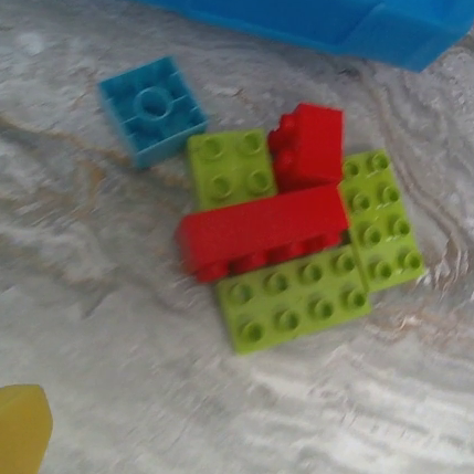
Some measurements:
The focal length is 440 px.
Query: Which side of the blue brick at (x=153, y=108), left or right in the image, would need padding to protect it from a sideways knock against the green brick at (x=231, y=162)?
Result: Right.
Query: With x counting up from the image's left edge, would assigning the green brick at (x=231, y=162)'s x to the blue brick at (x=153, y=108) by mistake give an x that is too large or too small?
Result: Too large.
